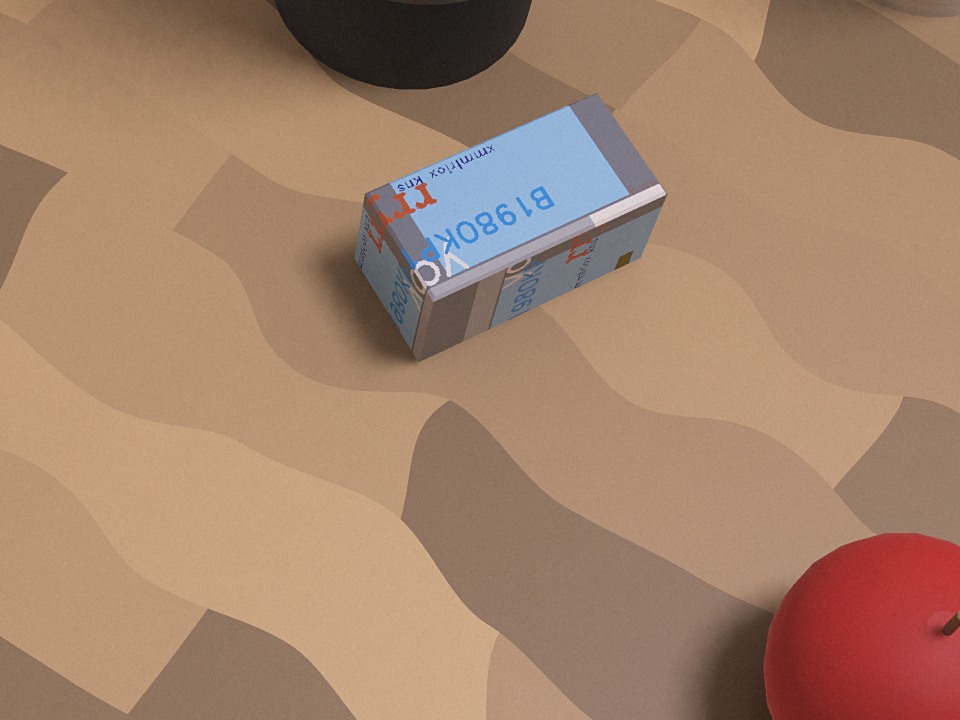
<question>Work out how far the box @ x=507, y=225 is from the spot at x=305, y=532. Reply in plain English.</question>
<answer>The distance separating the box @ x=507, y=225 and the spot at x=305, y=532 is roughly 9.2 centimeters.</answer>
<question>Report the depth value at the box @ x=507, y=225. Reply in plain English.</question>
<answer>The box @ x=507, y=225 appears at a camera distance of 51.4 centimeters.</answer>
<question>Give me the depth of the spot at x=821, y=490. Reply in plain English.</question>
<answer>The distance from the camera to the spot at x=821, y=490 is 53.2 centimeters.</answer>
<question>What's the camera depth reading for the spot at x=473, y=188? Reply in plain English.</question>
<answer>The depth at the spot at x=473, y=188 is 51.8 centimeters.</answer>
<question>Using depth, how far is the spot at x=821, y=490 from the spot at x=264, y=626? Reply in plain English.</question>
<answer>distance from the spot at x=821, y=490 to the spot at x=264, y=626 is roughly 15.0 centimeters</answer>
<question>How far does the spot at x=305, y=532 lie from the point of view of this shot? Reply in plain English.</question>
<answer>The camera's distance to the spot at x=305, y=532 comes out to 50.8 centimeters.</answer>
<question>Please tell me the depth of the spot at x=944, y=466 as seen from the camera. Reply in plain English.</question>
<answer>In this image, the depth of the spot at x=944, y=466 is roughly 54.0 centimeters.</answer>
